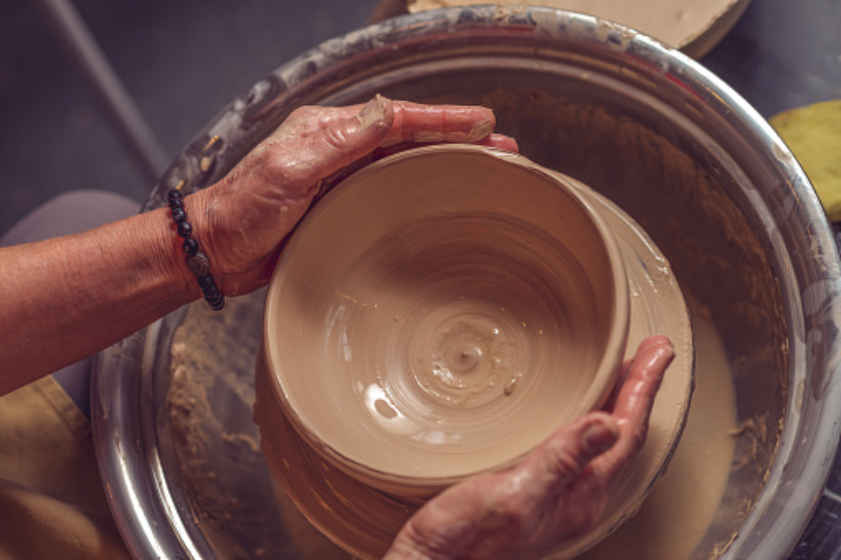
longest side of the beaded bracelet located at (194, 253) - 70 millimetres
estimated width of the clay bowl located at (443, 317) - 203 millimetres
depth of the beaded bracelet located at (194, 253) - 638 millimetres
